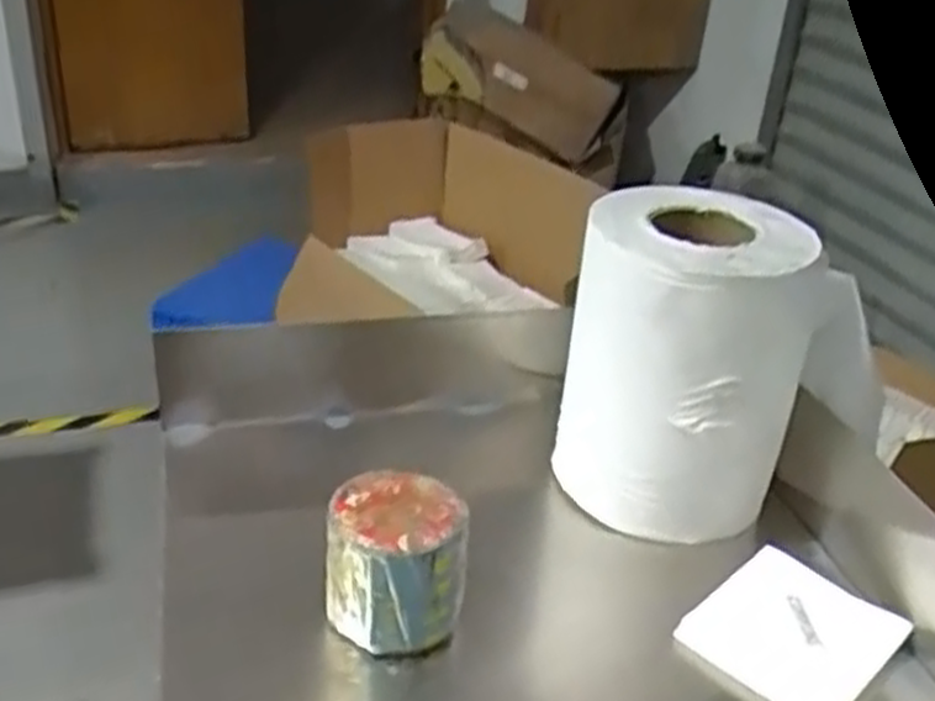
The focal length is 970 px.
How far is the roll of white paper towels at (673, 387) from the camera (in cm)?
75.9
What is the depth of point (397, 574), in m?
0.600
